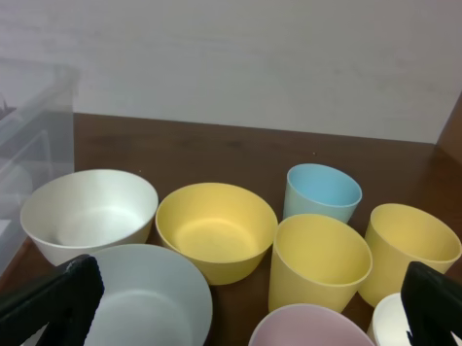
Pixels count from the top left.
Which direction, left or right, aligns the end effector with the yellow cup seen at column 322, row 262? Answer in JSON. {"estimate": "right"}
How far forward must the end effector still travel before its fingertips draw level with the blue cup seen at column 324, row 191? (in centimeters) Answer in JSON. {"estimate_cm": 24.0}
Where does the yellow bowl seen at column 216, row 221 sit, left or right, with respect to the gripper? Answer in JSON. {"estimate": "left"}
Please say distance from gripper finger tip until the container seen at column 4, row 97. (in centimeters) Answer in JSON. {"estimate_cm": 39.7}
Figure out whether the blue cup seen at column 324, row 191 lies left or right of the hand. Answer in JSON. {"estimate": "right"}
